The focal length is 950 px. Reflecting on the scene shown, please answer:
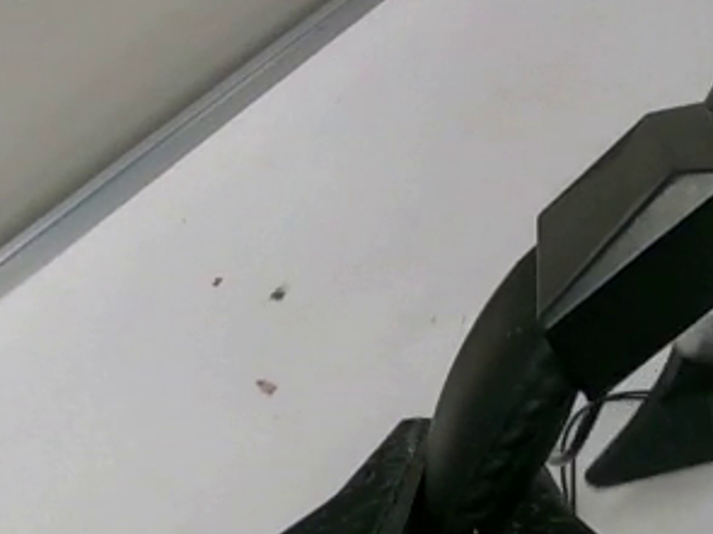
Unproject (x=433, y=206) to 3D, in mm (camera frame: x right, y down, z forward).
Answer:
(56, -42, 681)

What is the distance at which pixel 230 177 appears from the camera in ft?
2.391

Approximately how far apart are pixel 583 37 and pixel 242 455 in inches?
15.96

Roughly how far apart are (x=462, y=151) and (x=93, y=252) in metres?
0.276

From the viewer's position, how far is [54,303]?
702mm

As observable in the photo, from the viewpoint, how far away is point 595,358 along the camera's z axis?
0.309 feet

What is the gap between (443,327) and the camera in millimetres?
631

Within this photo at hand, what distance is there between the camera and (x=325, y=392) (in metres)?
0.625

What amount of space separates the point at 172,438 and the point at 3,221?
0.738 feet

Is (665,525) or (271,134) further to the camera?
(271,134)

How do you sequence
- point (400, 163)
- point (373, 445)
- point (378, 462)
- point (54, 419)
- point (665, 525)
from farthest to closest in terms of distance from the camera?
point (400, 163), point (54, 419), point (373, 445), point (665, 525), point (378, 462)

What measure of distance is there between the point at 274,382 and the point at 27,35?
0.272 metres

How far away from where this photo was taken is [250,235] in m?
0.699

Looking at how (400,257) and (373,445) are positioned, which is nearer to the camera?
(373,445)

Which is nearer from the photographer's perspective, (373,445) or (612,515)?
(612,515)

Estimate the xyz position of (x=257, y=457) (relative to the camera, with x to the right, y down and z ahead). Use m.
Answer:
(-0.061, 0.122, 0.611)

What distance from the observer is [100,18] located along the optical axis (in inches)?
26.82

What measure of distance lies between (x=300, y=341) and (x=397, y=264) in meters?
0.085

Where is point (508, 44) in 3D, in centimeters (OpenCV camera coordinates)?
(11.9, -17.2, 74.3)

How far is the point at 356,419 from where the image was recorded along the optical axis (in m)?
0.610

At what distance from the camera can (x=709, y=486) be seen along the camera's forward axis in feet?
1.775

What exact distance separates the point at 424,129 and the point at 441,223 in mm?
85

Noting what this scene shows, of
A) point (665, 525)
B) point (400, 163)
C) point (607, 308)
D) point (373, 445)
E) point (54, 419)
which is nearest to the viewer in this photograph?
point (607, 308)
